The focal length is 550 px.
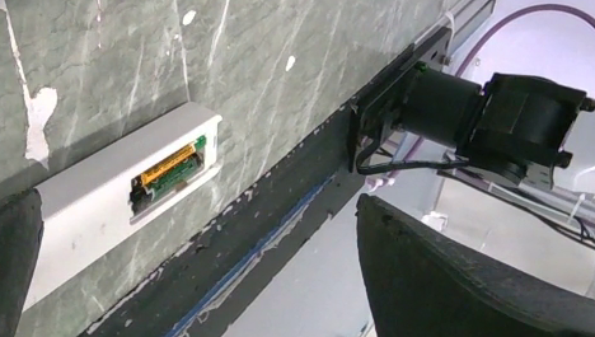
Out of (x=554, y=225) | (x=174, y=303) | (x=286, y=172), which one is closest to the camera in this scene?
(x=174, y=303)

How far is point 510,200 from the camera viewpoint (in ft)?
2.746

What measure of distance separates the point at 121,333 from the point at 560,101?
366 millimetres

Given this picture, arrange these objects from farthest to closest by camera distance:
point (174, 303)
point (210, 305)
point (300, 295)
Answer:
1. point (300, 295)
2. point (210, 305)
3. point (174, 303)

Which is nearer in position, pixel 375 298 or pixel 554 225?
pixel 375 298

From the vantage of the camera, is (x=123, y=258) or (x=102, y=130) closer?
(x=102, y=130)

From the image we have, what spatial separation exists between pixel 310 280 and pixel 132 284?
11.02 inches

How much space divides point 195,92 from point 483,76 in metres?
0.625

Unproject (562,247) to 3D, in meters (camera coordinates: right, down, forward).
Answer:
(0.406, 0.121, 0.923)

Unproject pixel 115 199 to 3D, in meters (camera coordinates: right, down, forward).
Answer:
(-0.072, 0.012, 0.210)

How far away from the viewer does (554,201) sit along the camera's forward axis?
81.6cm

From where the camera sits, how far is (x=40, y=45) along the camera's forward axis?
17.5 centimetres

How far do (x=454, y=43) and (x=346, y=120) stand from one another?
0.243 meters

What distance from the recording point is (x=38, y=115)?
18.6cm

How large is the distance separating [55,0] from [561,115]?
39.5cm

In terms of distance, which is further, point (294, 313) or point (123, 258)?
point (294, 313)

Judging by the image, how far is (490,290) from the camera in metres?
0.089

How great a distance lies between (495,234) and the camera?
0.980 metres

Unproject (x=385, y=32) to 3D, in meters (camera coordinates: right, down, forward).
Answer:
(0.070, -0.110, 0.452)

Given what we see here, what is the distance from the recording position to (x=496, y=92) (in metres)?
0.478

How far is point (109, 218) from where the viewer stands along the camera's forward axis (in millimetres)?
212

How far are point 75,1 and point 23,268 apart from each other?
0.098 metres

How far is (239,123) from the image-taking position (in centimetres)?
31.1
